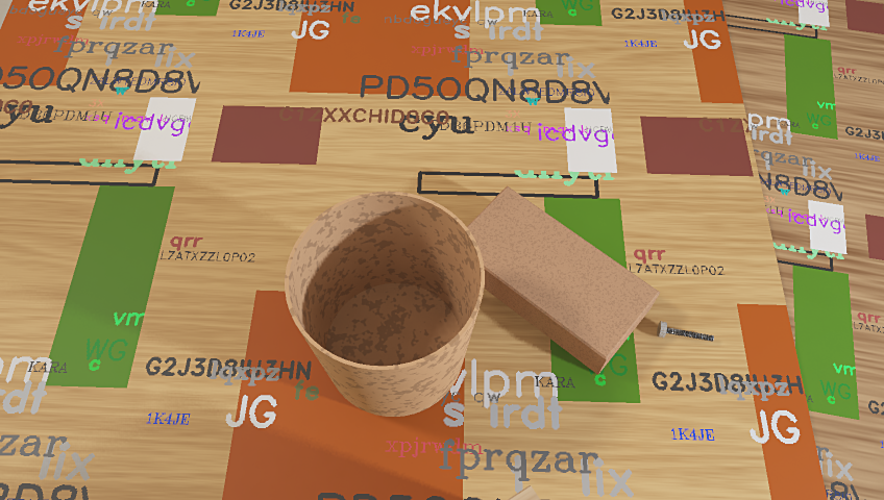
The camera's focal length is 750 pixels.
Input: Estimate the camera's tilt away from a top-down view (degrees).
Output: ~29 degrees
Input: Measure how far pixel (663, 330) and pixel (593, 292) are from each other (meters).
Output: ~0.037 metres
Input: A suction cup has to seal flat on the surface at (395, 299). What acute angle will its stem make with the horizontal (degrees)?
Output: ~90 degrees
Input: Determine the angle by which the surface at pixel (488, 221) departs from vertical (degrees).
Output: ~90 degrees
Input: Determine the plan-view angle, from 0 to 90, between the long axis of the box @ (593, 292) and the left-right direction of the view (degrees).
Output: ~41 degrees
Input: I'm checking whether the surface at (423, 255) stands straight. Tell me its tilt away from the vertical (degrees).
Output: ~4 degrees
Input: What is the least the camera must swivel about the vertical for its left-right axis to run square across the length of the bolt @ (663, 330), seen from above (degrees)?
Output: ~79 degrees
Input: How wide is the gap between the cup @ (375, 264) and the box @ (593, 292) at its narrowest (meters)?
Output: ~0.017 metres
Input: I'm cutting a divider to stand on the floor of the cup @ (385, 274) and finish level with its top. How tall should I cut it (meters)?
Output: ~0.067 metres
